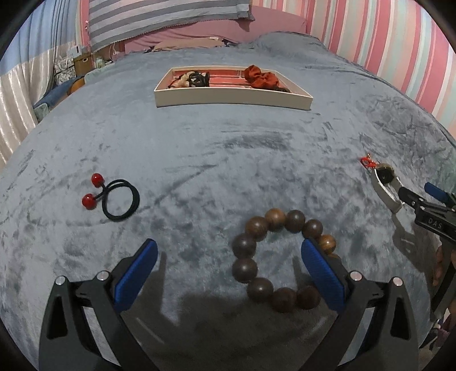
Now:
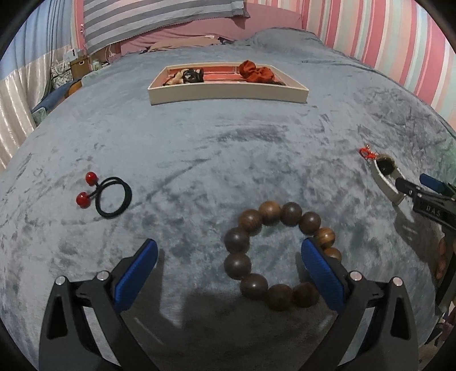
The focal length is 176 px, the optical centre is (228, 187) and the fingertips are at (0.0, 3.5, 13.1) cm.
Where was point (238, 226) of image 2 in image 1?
[245, 232]
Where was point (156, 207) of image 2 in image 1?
[165, 212]
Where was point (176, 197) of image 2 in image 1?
[185, 202]
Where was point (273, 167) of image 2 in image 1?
[278, 175]
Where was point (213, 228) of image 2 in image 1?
[220, 233]
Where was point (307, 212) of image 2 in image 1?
[310, 219]
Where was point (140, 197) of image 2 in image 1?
[149, 201]
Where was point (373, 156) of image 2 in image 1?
[373, 165]
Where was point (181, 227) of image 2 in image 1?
[190, 232]
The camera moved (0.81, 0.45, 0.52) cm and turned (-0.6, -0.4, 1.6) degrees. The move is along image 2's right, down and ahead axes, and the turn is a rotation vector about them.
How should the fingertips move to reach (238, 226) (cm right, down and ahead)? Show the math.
Match in image 1: (245, 232)
Lens distortion: small
With the camera's turn undone = (245, 232) rotated by (0.6, 0.4, -1.6) degrees = (247, 230)
Disparity in x = 247 − 238 = 9 px, too small to triangulate
Depth by eye ≈ 13.5 cm
Right of the camera = (x − centre x) × depth ÷ focal length = (238 − 228) × 13.5 ÷ 176 = 0.8 cm
Down from the camera = (y − centre y) × depth ÷ focal length = (226 − 187) × 13.5 ÷ 176 = 3.0 cm
Offset = (right, down, depth) − fingertips = (0.8, 3.0, 13.5) − (0.0, 3.5, 13.1) = (0.8, -0.5, 0.4) cm
Between the fingers? maybe
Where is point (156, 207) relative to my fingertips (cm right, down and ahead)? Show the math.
Match in image 1: (165, 212)
Lens distortion: too large to triangulate
Depth by eye ≈ 14.7 cm
Right of the camera ≈ -6.5 cm
Down from the camera ≈ 1.9 cm
Offset = (right, down, depth) − fingertips = (-6.5, 1.9, 14.7) − (0.0, 3.5, 13.1) = (-6.5, -1.6, 1.6) cm
Between the fingers? no
